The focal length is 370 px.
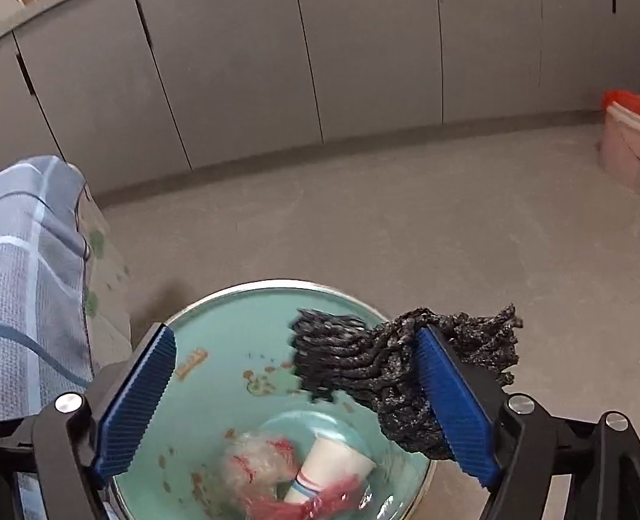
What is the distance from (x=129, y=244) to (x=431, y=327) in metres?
1.10

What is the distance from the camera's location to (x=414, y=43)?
927 millimetres

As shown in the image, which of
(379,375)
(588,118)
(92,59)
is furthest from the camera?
(588,118)

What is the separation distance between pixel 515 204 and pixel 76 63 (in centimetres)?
131.3

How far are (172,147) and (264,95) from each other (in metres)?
0.33

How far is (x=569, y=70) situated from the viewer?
100.3 cm

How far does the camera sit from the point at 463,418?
7.8 cm

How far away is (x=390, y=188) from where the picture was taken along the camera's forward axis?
3.398ft

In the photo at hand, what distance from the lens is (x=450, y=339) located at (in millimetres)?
116

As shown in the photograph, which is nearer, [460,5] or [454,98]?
[460,5]

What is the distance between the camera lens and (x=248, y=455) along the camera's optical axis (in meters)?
0.33

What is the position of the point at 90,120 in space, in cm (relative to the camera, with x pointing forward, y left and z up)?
(92.9, 69.9, 42.1)

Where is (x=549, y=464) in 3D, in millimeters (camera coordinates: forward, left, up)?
(52, -43, -39)

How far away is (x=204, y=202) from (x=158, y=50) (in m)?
0.49

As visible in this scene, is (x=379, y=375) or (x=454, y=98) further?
(x=454, y=98)

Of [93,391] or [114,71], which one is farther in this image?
[114,71]

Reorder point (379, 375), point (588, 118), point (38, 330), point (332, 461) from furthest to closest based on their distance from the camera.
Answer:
1. point (588, 118)
2. point (332, 461)
3. point (38, 330)
4. point (379, 375)

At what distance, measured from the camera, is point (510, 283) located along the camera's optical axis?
743 millimetres

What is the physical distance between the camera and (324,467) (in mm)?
336

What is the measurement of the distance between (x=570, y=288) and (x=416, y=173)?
1.868 ft

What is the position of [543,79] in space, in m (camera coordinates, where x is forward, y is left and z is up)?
(1.027, -0.803, 0.610)

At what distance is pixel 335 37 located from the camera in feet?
2.93

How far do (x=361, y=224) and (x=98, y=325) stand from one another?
0.69m
